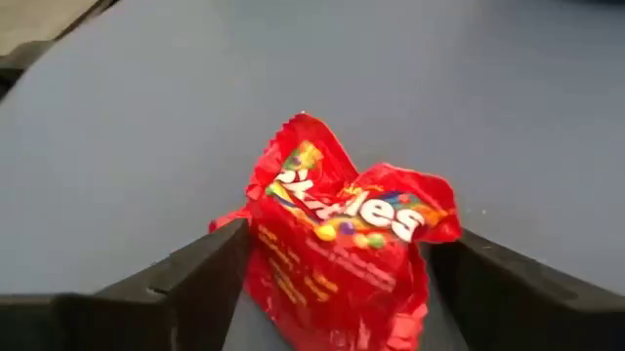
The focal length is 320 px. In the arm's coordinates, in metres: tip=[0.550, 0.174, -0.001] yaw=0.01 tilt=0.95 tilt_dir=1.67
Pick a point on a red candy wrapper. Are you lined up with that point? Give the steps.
Red candy wrapper: pixel (339, 220)
Where the gripper would land if it went straight down: (344, 230)
Error right in the image ≈ 0.000 m
Error up in the image ≈ -0.007 m (as if seen from straight overhead; perspective puts the point's pixel above the landing spot)
Image right, in the arm's axes = (cos(yaw), sin(yaw)) = (cos(0.01), sin(0.01)) = (1.000, 0.010)
Image up, in the arm's axes = (-sin(yaw), cos(yaw)) = (-0.010, 1.000)
Move = error right × image right + error up × image up = 0.000 × (1.000, 0.010) + (-0.007) × (-0.010, 1.000) = (0.000, -0.007) m
Goal = tip + move = (0.550, 0.174) + (0.000, -0.007) = (0.550, 0.167) m
Length of the move = √(0.000² + (-0.007)²) = 0.007 m
Lined up (within 0.02 m)? 0.007 < 0.02, so yes
